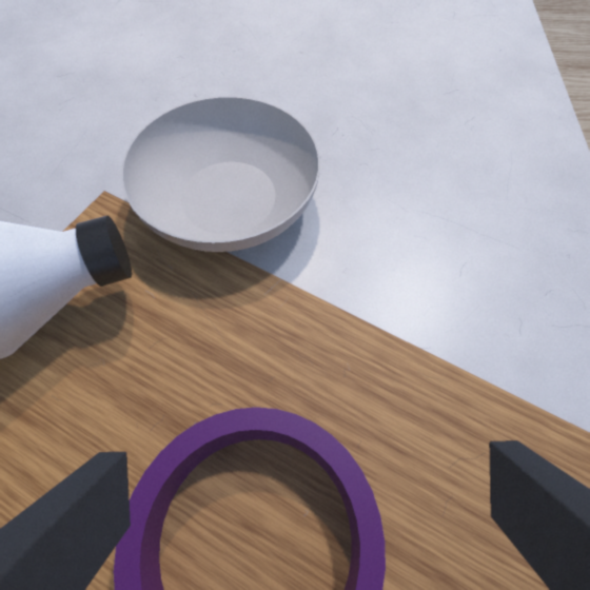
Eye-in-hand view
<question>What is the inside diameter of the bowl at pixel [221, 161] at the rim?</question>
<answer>103 mm</answer>
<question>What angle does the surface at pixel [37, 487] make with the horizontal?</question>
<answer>0 deg</answer>
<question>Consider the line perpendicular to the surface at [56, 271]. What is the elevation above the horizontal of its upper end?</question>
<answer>36 deg</answer>
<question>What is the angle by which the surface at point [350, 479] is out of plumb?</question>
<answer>90 deg</answer>
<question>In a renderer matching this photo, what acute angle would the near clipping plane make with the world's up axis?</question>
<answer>62 deg</answer>
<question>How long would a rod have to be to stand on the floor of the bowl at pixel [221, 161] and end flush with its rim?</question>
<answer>27 mm</answer>
